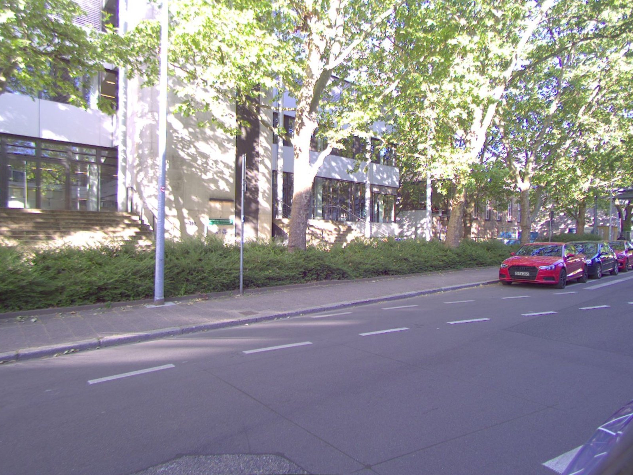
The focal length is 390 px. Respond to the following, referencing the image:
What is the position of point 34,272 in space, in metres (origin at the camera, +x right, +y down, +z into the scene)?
(-5.12, 0.62, 6.86)

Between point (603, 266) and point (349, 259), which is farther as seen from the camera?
point (603, 266)

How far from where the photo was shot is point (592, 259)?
1580 cm

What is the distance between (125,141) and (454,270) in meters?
14.4

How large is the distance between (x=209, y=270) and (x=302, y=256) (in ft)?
9.48

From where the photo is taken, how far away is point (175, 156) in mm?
16338

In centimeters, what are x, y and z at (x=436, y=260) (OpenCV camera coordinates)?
(461, 84, 1539)

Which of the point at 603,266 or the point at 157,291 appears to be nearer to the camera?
the point at 157,291

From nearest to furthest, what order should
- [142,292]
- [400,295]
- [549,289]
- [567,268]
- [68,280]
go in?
[68,280] < [142,292] < [400,295] < [549,289] < [567,268]

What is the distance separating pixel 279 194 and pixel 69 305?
49.4ft

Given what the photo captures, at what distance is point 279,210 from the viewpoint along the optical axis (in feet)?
70.2

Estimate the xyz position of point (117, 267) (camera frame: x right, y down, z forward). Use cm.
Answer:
(-423, 61, 812)

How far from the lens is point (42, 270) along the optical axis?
25.2ft

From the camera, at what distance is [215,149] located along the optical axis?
17.6 m

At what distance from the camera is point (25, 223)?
41.5 ft

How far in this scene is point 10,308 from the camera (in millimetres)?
6389

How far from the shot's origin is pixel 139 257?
8.96m

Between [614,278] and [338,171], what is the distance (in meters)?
18.6

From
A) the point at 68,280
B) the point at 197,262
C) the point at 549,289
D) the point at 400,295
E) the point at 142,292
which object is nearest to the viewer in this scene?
the point at 68,280

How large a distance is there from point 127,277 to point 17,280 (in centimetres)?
186

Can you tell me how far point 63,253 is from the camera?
7856 mm

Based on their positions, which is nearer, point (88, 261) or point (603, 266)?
point (88, 261)

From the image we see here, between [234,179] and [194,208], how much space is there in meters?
2.39
